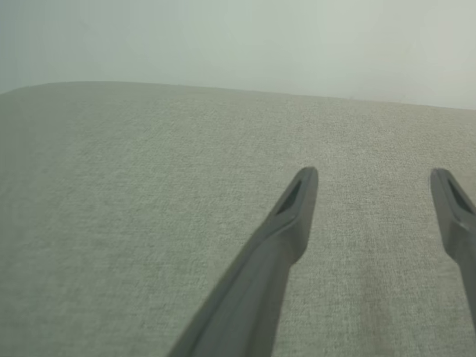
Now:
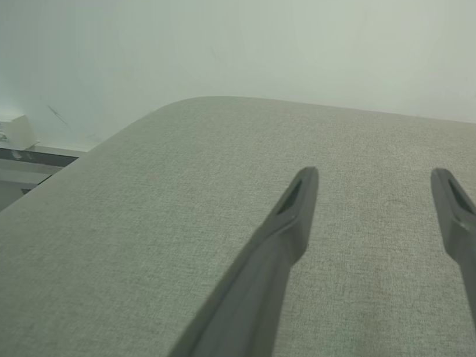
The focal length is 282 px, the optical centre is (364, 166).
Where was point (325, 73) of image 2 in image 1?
[230, 46]
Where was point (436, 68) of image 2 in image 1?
[368, 39]
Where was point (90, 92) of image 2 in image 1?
out of view
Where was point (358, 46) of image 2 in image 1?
[268, 10]
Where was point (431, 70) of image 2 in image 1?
[362, 40]
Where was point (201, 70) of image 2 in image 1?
[59, 46]
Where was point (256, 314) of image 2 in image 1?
on the gripper
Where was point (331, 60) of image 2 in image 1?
[235, 28]
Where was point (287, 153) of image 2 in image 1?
[126, 169]
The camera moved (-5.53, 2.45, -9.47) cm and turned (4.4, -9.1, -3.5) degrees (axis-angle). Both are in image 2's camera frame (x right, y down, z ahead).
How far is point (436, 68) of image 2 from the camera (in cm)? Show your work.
Same point in image 1: (368, 39)
Lens distortion: small
With the camera's turn undone = (368, 39) rotated by (-4.4, 9.1, 3.5) degrees = (419, 64)
Parallax in x = 419 - 436 = -17 px
Pixels from centre = 419 - 364 = 55 px
Depth = (focal length * move right - pixels from centre * move ahead) / parallax = (282 * (-5.53) - 55 * (-9.47)) / (-17) = (-1559.46 - (-520.85)) / (-17) = -1038.61 / (-17) = 61.1 cm
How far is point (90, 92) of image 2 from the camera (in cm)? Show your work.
Same point in image 1: out of view, so can't triangulate
Depth ~ 64.8 cm
